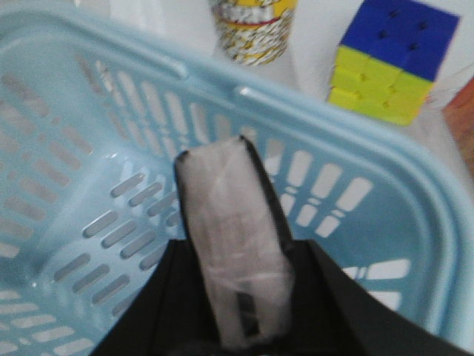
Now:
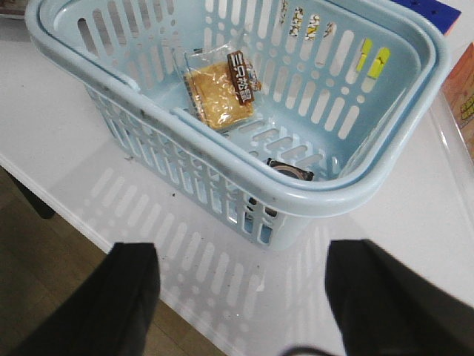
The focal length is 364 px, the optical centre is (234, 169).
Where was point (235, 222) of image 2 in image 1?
out of view
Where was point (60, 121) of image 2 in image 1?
out of view
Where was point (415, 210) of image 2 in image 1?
hidden
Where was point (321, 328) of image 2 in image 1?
out of view
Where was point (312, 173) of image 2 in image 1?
hidden
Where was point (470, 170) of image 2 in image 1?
out of view
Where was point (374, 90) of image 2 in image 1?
[355, 214]
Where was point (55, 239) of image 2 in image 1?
hidden
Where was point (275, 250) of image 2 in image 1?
out of view
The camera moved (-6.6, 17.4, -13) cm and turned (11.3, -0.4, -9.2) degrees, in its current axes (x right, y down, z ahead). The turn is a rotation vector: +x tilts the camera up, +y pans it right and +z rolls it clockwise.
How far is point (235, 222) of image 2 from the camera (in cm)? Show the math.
Same point in image 1: out of view, so can't triangulate
Depth: about 37.4 cm
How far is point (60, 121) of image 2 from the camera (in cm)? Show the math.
Same point in image 1: out of view, so can't triangulate
Depth: about 47.2 cm
